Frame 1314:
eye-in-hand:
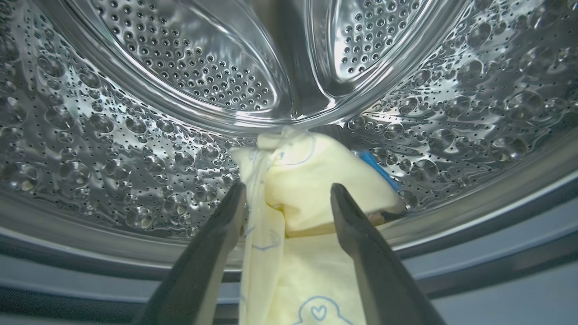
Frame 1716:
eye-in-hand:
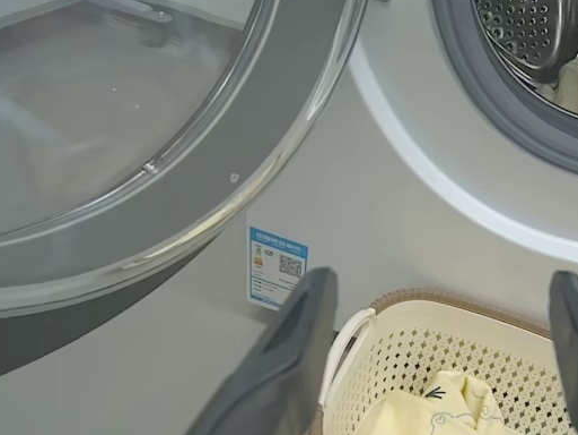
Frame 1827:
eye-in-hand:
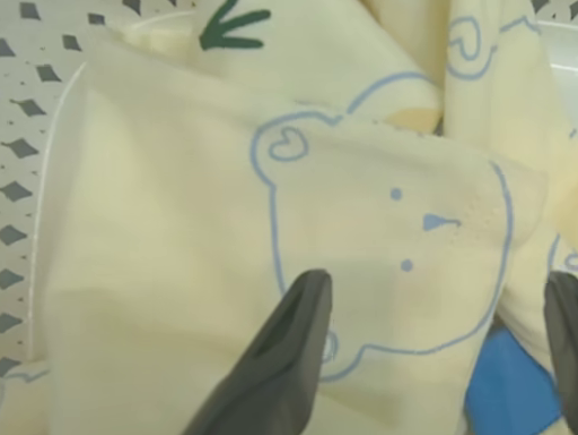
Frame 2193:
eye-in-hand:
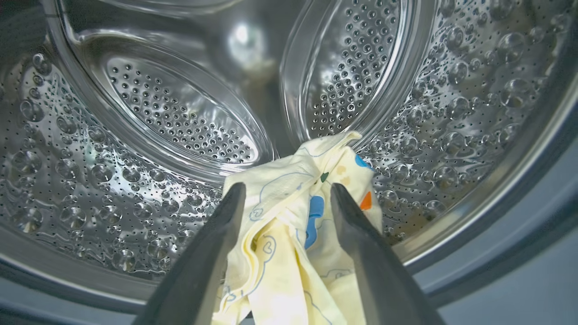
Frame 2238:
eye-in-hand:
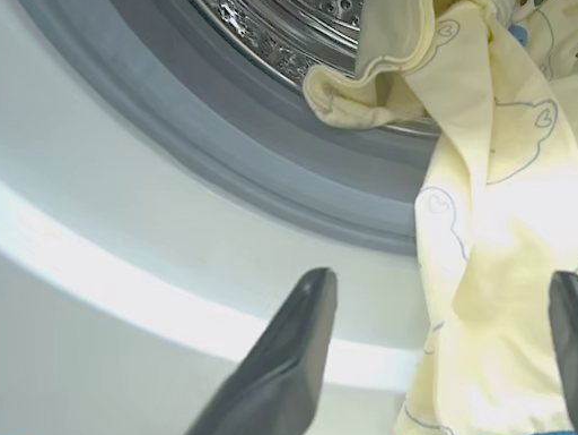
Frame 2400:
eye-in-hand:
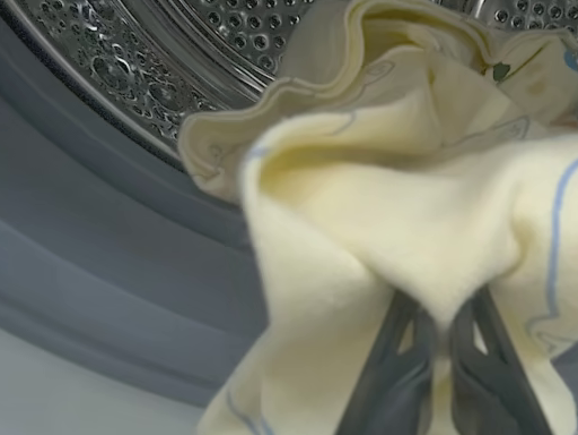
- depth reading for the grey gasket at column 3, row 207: 0.142 metres
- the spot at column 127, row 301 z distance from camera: 0.148 metres
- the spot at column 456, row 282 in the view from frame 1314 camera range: 0.118 metres
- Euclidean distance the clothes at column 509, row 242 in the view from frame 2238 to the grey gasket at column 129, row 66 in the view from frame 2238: 0.156 metres
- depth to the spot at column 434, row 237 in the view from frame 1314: 0.140 metres
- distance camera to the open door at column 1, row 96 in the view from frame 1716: 0.271 metres
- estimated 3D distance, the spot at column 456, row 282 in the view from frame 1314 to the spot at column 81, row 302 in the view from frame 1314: 0.195 metres
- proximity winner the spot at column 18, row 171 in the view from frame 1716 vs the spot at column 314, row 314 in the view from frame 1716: the spot at column 314, row 314 in the view from frame 1716
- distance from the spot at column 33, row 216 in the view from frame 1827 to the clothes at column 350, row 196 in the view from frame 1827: 0.100 metres
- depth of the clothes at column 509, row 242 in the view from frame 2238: 0.214 metres
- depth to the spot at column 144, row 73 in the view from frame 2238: 0.213 metres
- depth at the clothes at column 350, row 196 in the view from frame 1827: 0.135 metres
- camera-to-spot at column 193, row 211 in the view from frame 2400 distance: 0.197 metres
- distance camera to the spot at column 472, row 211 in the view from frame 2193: 0.130 metres
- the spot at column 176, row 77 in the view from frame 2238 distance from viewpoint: 0.214 metres
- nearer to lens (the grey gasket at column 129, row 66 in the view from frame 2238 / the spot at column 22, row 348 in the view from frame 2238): the grey gasket at column 129, row 66 in the view from frame 2238
